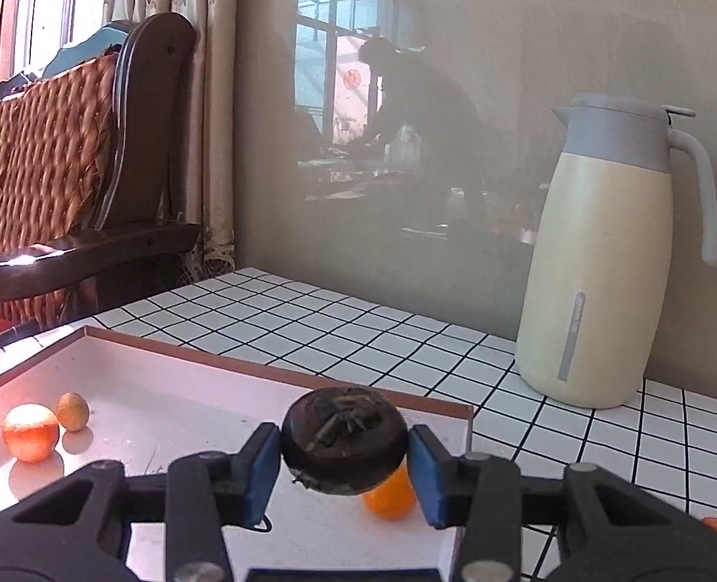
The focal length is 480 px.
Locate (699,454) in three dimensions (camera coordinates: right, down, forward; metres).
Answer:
(0.290, 0.133, 0.325)

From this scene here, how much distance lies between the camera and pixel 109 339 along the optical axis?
378mm

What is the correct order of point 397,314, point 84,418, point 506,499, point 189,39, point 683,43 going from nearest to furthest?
1. point 506,499
2. point 84,418
3. point 683,43
4. point 397,314
5. point 189,39

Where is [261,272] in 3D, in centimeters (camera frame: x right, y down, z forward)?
(-14.1, -2.7, 71.1)

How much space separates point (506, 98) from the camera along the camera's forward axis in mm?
511

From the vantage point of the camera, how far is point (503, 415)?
389mm

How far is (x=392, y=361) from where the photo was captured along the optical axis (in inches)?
18.49

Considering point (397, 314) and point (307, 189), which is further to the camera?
point (307, 189)

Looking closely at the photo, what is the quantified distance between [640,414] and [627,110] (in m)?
0.267

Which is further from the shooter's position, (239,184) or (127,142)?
(239,184)

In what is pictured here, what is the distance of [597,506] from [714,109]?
19.85 inches

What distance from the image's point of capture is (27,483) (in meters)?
0.249

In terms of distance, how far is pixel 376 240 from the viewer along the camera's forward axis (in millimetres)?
645

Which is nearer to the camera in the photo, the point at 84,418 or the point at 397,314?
the point at 84,418

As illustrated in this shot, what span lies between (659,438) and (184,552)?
41.6cm

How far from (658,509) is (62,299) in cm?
75.0

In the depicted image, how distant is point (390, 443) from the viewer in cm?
13.1

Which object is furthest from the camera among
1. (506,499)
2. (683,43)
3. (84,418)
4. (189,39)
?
(189,39)

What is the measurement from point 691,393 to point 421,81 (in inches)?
18.58

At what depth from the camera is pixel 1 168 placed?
2.912 ft

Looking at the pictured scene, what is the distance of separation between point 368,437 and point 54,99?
910mm

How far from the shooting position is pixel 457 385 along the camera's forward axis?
432mm

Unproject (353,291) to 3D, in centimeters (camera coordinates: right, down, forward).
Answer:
(-0.6, 0.1, 68.2)
